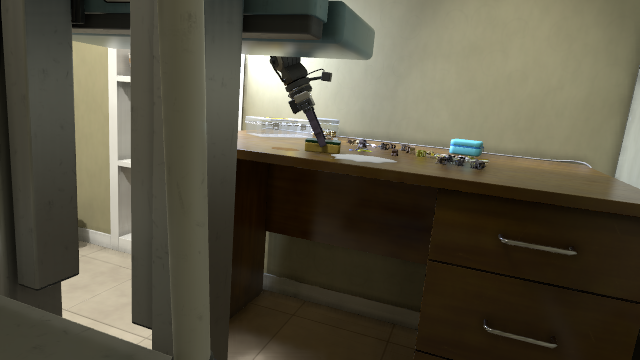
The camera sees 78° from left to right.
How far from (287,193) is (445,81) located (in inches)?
30.50

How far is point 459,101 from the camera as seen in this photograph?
1.463m

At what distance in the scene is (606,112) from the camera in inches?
51.60

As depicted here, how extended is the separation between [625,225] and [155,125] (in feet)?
2.729

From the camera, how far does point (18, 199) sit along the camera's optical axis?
0.518m

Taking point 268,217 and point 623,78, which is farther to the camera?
point 268,217

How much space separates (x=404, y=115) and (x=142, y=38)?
124.2 centimetres

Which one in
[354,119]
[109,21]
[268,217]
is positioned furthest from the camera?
[268,217]

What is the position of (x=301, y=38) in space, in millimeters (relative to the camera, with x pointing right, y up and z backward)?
(-22, 164, -464)

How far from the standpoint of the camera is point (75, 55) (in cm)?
208.5

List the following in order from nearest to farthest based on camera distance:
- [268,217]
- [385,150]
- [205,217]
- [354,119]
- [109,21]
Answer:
[205,217]
[109,21]
[385,150]
[354,119]
[268,217]

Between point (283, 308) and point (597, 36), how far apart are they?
152.7 cm

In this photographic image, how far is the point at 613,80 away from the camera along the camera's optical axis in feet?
4.236

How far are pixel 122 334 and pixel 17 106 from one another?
1.202 metres

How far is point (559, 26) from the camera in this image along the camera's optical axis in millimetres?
1321

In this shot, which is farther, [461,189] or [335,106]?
[335,106]

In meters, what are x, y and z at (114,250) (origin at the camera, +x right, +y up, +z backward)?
(-1.120, -0.384, -2.175)

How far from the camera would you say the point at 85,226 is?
2247mm

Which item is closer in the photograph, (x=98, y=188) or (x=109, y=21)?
(x=109, y=21)

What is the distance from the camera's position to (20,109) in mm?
492

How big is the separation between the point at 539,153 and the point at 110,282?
186.0cm

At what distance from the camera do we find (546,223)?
2.621ft

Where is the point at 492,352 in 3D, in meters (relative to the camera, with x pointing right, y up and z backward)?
(0.378, -0.378, -0.874)
